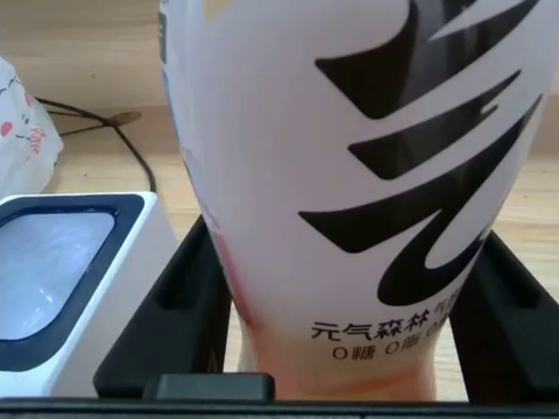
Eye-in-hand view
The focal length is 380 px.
1. Depth to the bottle @ <367, 175>, please. (in m)
0.055 meters.
2. Depth to point <16, 249>, please. (in m)
0.184 meters.
3. Is it the case that point <434, 324> lies farther from the camera than point <242, 49>?
Yes.
4. What's the camera's distance to point <2, 355> (m)?
0.139 meters.
5. how far away is point <372, 317> from the camera in this shot
(in m)
0.072 meters.
6. Compute the depth difference, point <103, 96> minus point <227, 393>. (in m)
0.467 meters.
7. Straight-line distance, the bottle @ <367, 175> to point <16, 249> (m)?
0.189 meters.
